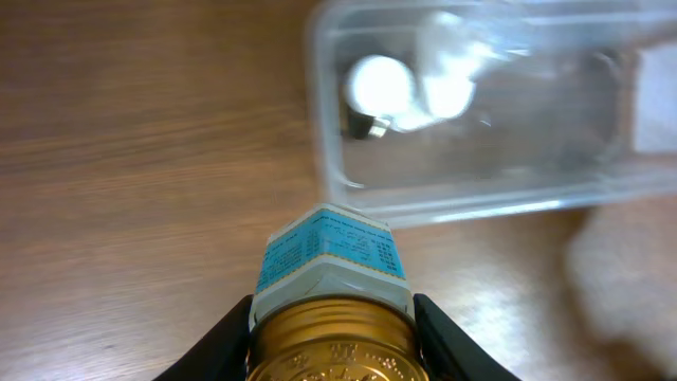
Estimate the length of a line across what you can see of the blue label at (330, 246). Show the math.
Actual size ≈ 3.7 cm
Endpoints: (265, 253), (392, 241)
Apparent size = √((392 − 265)² + (253 − 241)²) = 128 px
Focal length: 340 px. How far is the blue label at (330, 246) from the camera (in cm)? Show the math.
Distance = focal length × actual size / apparent size = 340 × 3.7 / 128 = 9.8 cm
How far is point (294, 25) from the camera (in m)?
0.281
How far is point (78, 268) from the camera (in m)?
0.275
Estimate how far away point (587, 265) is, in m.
0.347
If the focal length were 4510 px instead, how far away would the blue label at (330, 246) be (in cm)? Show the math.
Distance = focal length × actual size / apparent size = 4510 × 3.7 / 128 = 130.4 cm
